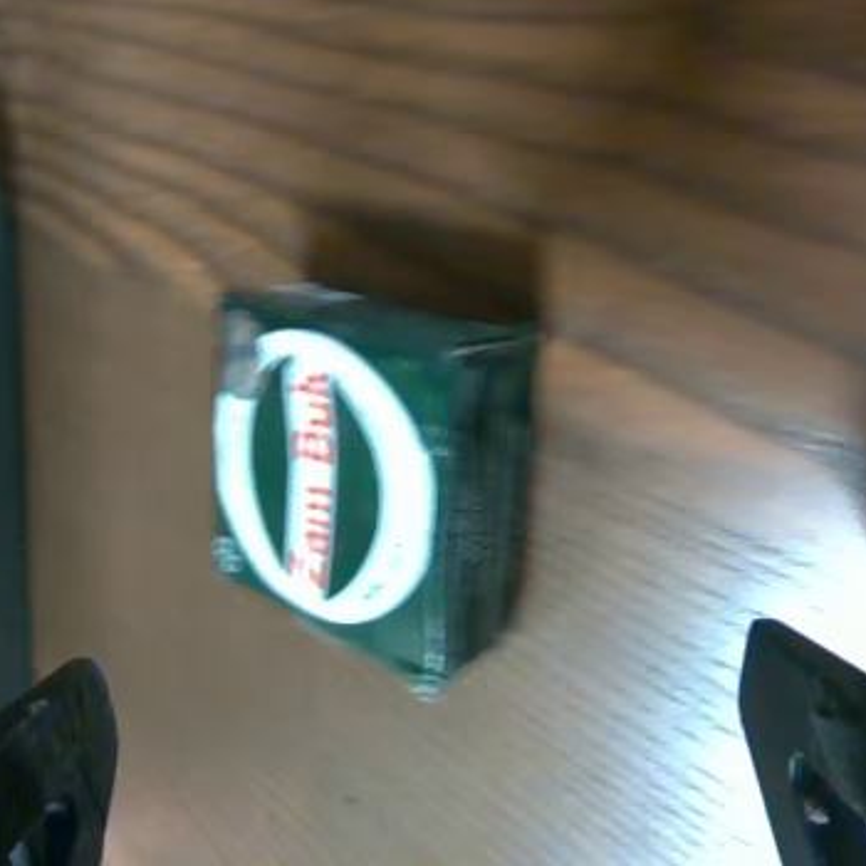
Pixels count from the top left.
required fingertip move to reach the round white logo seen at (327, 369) (metres):
left by 0.013, then up by 0.020, then forward by 0.060
the small green box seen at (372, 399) vert. offset from the gripper axis, wrist cam (metres):
up by 0.018
the small green box distance along gripper axis (metres):
0.052
